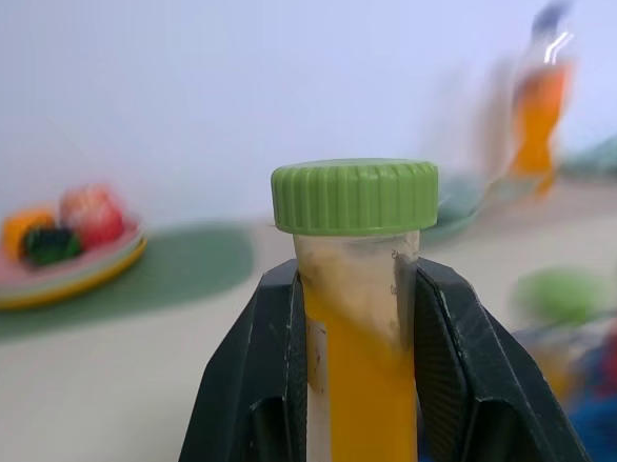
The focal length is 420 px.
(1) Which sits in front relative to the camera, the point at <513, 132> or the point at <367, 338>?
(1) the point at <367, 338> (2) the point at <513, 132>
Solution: 1
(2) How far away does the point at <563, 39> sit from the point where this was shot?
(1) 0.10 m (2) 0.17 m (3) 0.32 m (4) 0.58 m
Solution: 4
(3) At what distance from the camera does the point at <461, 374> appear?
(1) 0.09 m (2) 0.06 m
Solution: 2
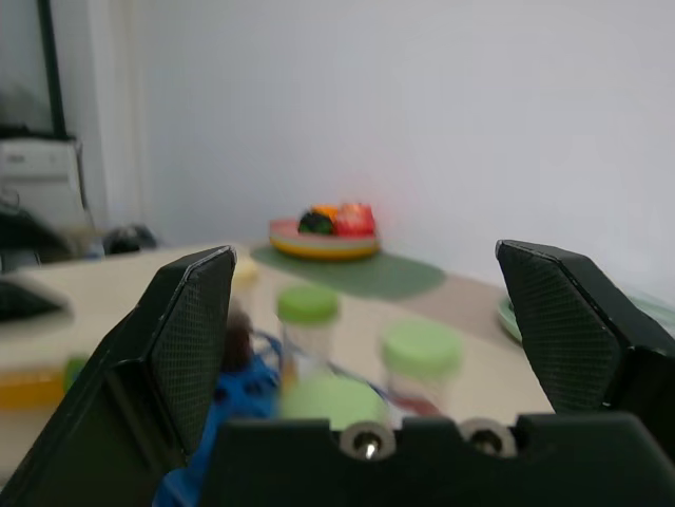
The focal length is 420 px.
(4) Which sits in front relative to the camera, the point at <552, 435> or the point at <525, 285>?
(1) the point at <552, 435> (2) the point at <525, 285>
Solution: 1
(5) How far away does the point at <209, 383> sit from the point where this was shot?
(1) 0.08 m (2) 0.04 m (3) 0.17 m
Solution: 1
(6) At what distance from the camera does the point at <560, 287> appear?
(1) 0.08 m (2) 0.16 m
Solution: 1
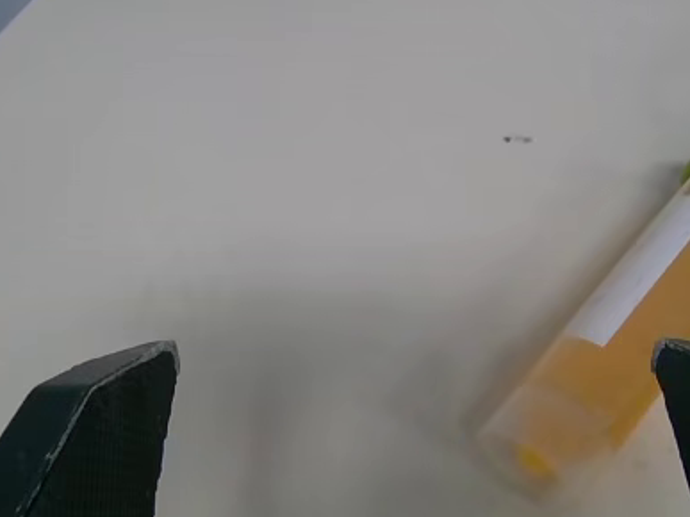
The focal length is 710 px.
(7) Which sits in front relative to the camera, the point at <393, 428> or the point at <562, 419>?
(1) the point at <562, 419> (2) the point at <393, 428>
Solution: 1
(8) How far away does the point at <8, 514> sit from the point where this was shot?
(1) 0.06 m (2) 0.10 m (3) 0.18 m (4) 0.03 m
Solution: 1
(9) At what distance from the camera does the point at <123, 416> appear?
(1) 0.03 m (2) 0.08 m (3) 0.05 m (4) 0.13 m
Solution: 2
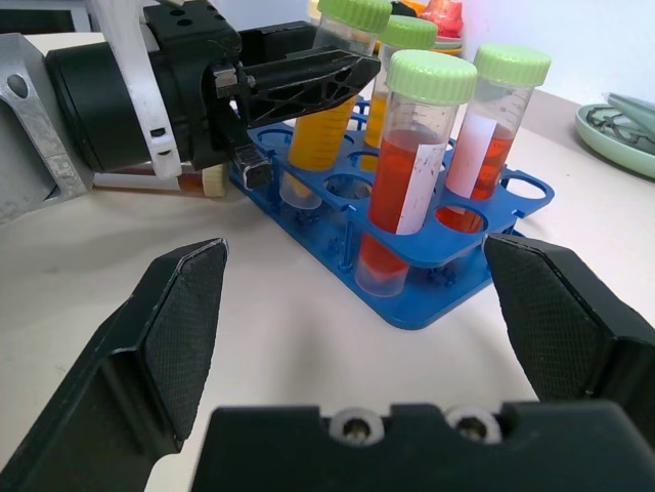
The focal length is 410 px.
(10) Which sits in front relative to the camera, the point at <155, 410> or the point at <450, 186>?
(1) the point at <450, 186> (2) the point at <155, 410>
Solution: 2
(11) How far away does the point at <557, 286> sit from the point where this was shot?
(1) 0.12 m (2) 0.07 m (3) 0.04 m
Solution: 2
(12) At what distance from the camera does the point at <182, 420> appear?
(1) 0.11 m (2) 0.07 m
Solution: 2
